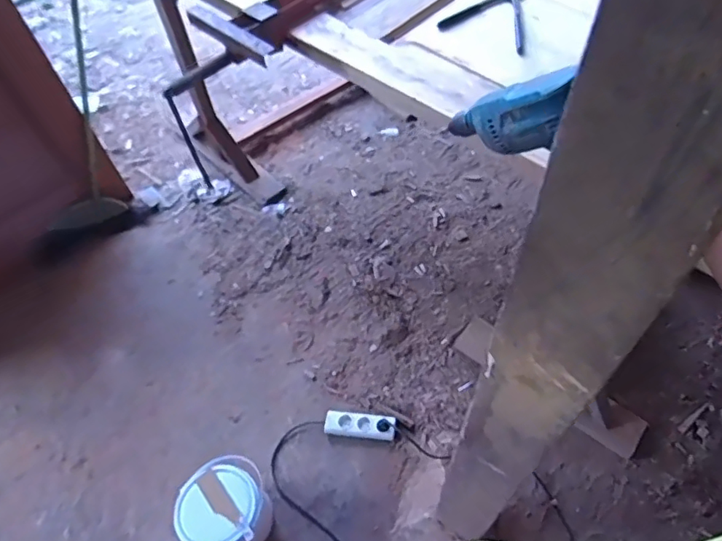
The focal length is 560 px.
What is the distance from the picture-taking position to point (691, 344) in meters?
1.504

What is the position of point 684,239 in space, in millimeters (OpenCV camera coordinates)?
(208, -20, 335)

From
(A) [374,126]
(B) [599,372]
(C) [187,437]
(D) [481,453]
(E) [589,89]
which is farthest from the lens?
(A) [374,126]

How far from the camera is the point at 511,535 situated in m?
1.331

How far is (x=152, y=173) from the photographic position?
2102 millimetres

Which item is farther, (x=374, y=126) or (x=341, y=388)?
(x=374, y=126)

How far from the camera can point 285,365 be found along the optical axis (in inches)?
65.91

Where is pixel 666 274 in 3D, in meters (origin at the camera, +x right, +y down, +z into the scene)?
(0.214, 0.003, 0.365)

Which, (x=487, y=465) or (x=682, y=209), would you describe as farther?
(x=487, y=465)

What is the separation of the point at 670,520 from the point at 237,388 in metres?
1.196

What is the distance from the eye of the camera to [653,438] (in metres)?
1.396

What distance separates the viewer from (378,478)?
4.815 ft

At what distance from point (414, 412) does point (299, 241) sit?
2.249 feet

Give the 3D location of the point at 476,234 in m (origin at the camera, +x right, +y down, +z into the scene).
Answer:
(0.395, -0.120, 1.836)

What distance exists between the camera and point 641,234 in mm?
353

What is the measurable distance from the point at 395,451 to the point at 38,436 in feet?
3.147

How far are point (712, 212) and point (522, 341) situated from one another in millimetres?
252

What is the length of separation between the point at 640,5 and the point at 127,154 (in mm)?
2170

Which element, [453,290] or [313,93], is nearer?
[453,290]

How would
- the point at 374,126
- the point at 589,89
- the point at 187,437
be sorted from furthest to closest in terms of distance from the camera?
the point at 374,126, the point at 187,437, the point at 589,89

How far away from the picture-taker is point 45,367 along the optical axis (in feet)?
5.655

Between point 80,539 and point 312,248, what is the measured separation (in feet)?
3.195

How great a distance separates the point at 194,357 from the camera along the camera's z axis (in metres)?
1.697
